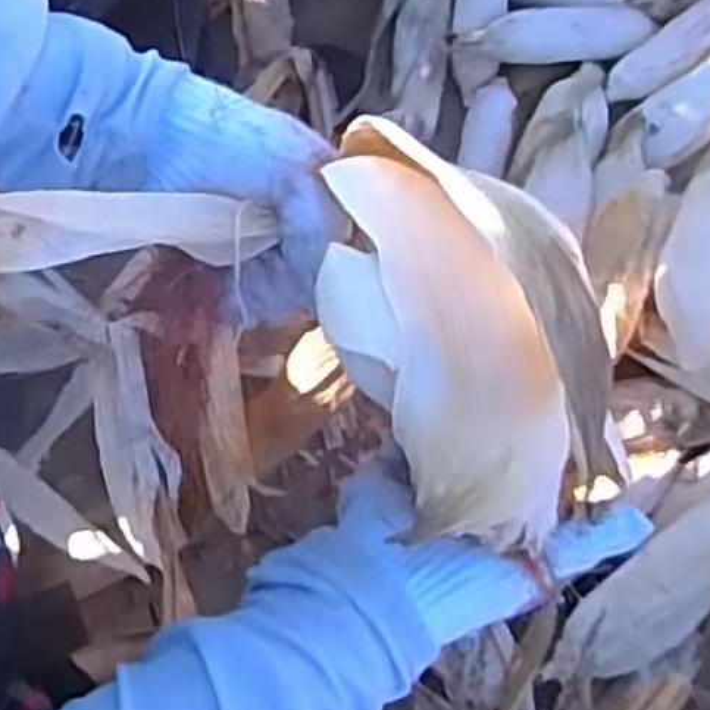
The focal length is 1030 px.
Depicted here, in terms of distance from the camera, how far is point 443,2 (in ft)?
3.159

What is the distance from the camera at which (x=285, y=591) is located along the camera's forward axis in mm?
456

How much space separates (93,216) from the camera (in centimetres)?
35.8

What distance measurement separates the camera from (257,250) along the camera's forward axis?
424 millimetres

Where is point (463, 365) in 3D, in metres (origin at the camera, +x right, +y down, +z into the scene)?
(0.040, 0.003, 0.402)

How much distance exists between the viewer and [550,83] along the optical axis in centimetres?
97.4

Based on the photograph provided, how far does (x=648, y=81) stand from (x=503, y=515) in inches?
25.31

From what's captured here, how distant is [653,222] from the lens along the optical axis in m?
0.819

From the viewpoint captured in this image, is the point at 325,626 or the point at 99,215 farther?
the point at 325,626

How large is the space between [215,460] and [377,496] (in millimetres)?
300

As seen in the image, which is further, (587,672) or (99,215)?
(587,672)

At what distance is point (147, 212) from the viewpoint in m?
0.378

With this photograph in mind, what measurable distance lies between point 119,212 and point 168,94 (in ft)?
0.266

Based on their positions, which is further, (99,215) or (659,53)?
(659,53)

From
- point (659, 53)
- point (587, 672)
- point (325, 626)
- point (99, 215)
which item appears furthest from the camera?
point (659, 53)

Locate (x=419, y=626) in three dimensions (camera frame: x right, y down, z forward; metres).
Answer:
(0.025, 0.113, 0.461)

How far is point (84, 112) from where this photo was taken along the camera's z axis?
16.11 inches

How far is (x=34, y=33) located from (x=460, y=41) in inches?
23.58

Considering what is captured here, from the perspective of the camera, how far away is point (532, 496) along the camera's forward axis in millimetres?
452

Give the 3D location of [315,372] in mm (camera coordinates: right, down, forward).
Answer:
(-31, 12, 781)

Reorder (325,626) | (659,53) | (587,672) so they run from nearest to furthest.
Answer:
(325,626), (587,672), (659,53)

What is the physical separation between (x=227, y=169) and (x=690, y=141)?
63.0 cm

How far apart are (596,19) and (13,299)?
1.939 ft
